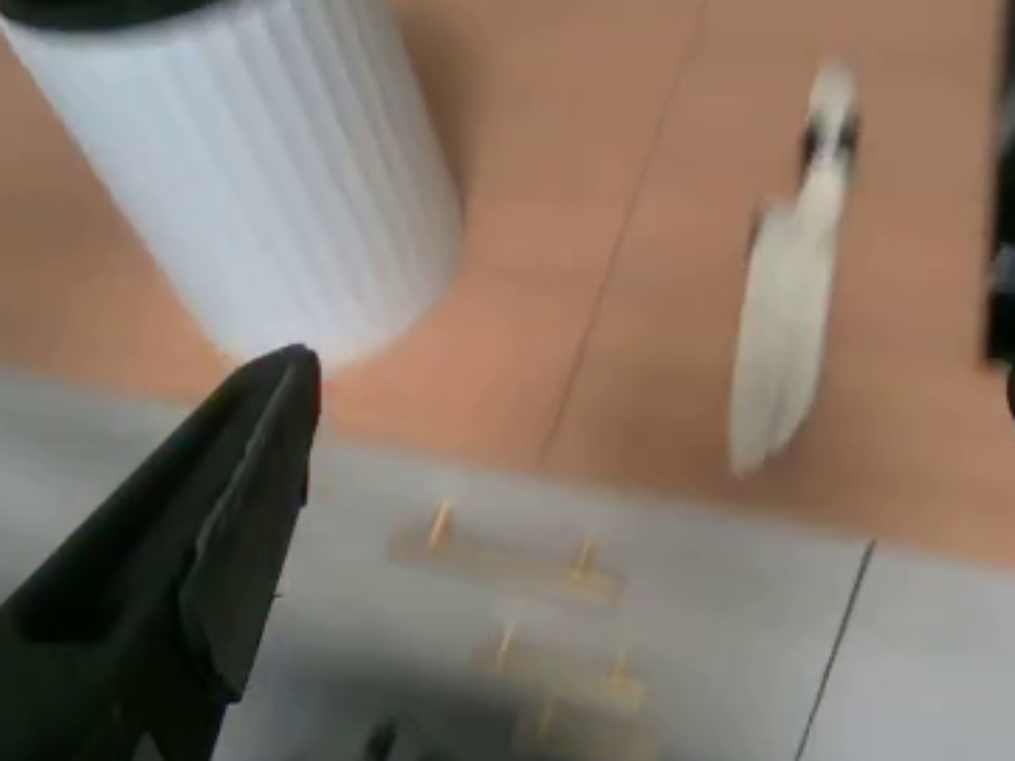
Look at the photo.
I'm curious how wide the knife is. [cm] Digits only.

4.1

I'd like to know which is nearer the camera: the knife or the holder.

holder

